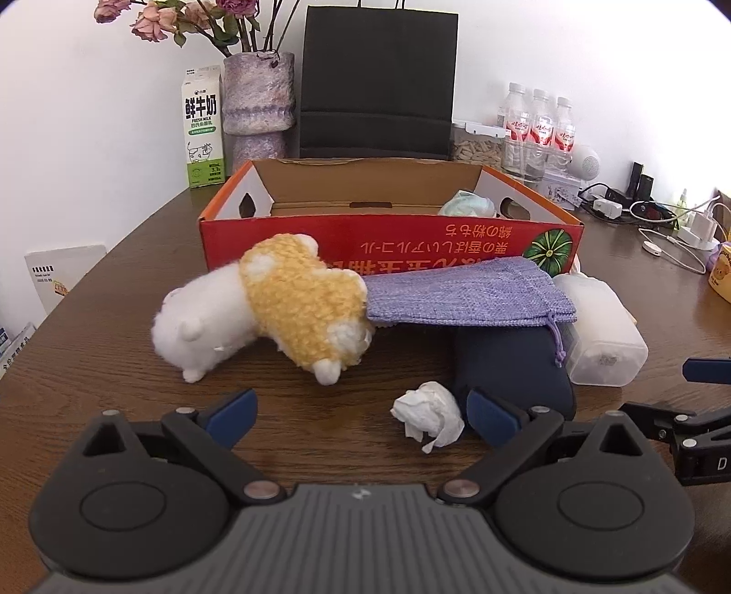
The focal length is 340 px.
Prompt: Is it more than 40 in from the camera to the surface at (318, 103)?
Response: nope

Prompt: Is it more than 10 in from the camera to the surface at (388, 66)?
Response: yep

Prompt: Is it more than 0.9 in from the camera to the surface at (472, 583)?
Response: yep

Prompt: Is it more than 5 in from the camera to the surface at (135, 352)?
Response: yep

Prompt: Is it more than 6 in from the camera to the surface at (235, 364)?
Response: yep

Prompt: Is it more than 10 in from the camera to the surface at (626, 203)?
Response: yep

